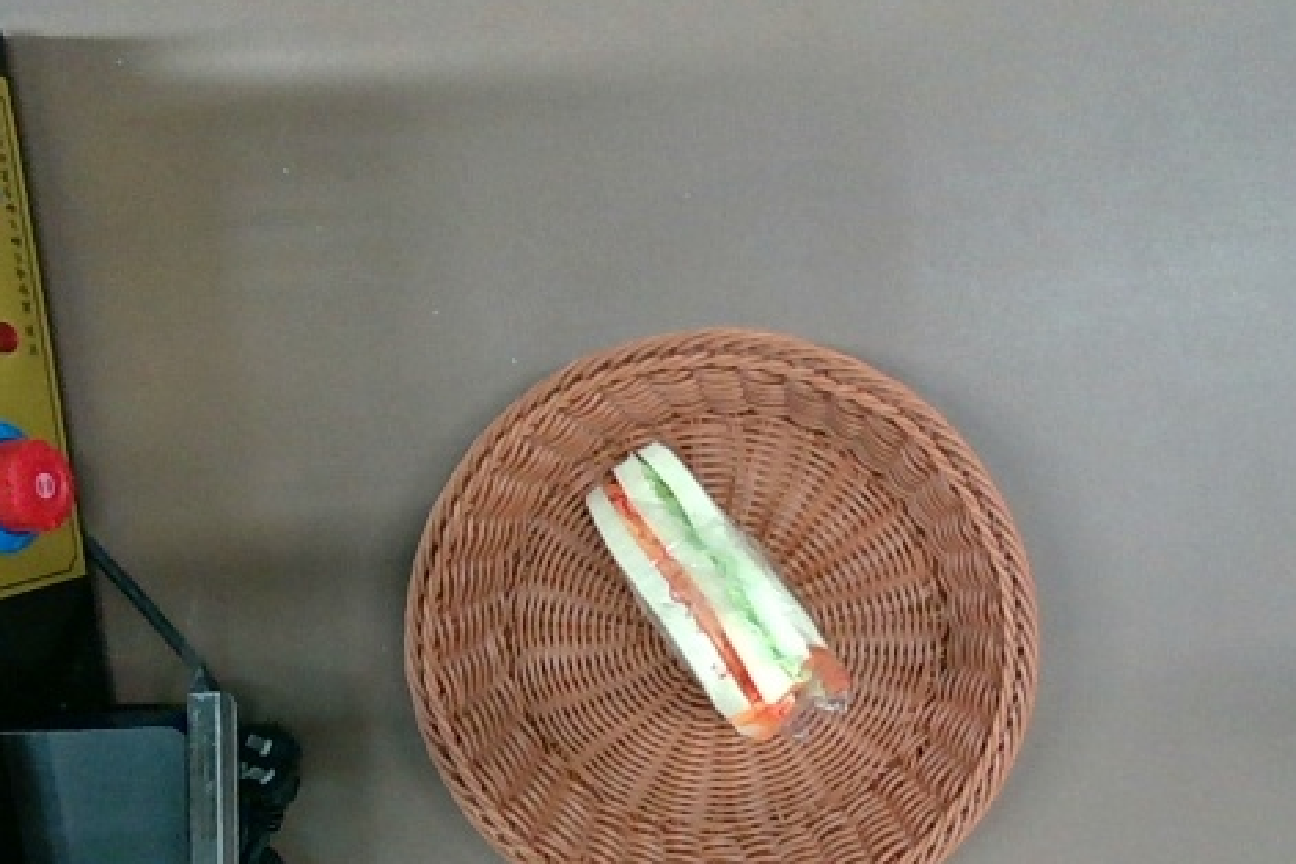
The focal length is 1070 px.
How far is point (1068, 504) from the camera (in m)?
0.53
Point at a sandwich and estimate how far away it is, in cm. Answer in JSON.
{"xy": [708, 592], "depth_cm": 44.0}
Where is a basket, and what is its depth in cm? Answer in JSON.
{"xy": [524, 771], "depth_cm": 53.3}
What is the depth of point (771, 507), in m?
0.52
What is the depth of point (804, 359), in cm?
46.5
